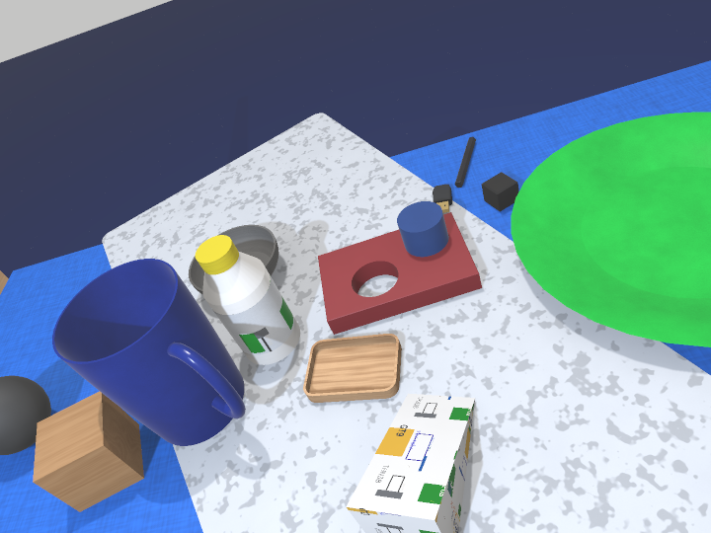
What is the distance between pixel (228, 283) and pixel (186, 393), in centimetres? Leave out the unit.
9
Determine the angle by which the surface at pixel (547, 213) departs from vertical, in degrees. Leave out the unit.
69
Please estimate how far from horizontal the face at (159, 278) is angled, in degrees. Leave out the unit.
88
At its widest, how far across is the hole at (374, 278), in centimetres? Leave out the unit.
4
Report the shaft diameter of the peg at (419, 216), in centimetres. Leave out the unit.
4
